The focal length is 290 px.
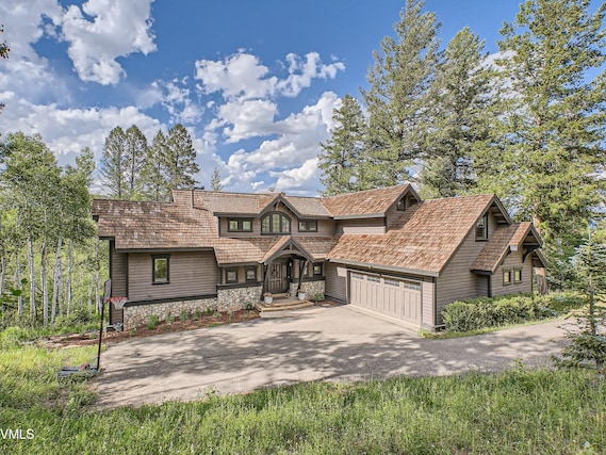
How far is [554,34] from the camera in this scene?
16245 mm

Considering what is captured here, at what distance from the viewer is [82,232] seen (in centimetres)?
1715

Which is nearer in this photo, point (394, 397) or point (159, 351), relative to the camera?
point (394, 397)

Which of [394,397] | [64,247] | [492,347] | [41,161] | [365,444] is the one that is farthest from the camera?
[64,247]

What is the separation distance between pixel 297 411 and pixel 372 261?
10108 mm

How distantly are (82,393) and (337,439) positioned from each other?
19.5ft

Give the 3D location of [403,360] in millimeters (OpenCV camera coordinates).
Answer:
(3082, 4113, 9062)

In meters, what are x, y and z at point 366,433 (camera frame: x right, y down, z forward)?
(0.96, 3.12, 4.44)

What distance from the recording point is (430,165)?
2412cm

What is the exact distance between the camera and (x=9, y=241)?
16.2m

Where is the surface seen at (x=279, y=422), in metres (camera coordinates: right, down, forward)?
(-0.40, 3.29, 4.91)

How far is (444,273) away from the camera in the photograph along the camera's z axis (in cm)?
1247

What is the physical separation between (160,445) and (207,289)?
37.4 feet

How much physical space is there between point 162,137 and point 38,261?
51.8 feet

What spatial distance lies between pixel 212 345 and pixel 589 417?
9849 mm

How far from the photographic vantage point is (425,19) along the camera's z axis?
80.1ft

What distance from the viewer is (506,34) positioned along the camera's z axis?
58.5ft

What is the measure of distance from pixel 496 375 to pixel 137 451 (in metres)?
7.42

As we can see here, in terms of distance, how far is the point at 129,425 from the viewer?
4.70 metres

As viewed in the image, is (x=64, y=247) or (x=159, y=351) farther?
(x=64, y=247)

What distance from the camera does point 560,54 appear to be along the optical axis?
1599 cm

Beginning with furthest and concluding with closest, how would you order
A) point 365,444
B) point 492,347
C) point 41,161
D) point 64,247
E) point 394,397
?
point 64,247
point 41,161
point 492,347
point 394,397
point 365,444

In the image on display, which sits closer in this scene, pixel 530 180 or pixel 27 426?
pixel 27 426
